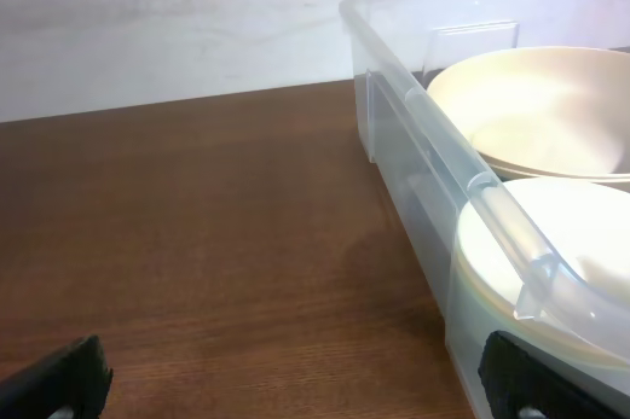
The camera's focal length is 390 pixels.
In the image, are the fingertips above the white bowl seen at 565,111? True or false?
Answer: false
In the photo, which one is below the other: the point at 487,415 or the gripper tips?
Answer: the point at 487,415
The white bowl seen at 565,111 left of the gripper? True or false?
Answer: false
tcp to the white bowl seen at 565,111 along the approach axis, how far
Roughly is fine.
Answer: 30 centimeters
